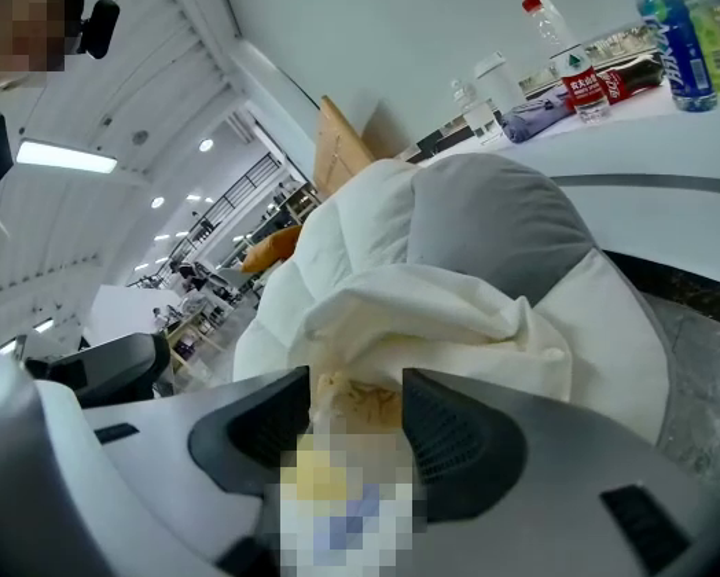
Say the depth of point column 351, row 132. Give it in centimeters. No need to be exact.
92 cm

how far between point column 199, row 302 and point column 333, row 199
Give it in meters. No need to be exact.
4.04 m

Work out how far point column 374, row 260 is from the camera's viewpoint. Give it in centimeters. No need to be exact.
39 cm

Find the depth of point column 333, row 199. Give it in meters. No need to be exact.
0.52 m

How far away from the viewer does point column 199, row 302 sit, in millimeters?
3259 mm

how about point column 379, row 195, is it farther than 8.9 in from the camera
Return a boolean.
true

